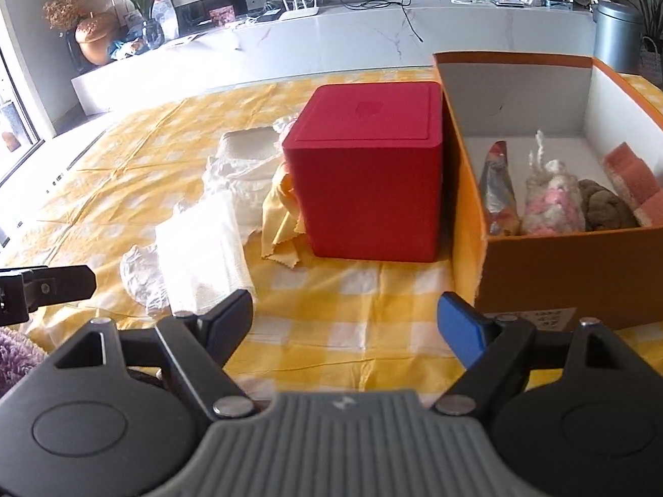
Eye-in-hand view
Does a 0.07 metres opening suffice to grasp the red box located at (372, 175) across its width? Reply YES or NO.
NO

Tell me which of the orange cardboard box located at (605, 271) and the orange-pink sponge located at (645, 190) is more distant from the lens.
orange-pink sponge

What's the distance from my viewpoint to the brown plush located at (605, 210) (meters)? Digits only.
0.260

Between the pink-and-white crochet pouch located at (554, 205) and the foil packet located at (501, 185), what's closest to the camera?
pink-and-white crochet pouch

